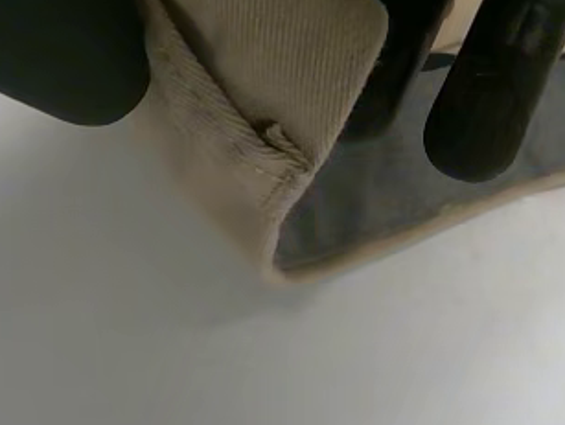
> Guess how far point (x=124, y=230) is from the lens. Answer in centimeters.
16.3 centimetres
> camera to point (x=540, y=324) distance pls
Answer in centimeters.
20.7 centimetres
> Next: point (x=78, y=363) or point (x=534, y=173), which is closer to the camera?
point (x=78, y=363)
> Estimate depth: point (x=127, y=328). Answer in centimeters.
15.7 centimetres
> In the actual world, point (x=534, y=173) is how far from point (x=124, y=230) in centimeters?
12.9 centimetres
> What's the distance from my viewpoint to point (x=118, y=326) in centimeters?
15.6 centimetres
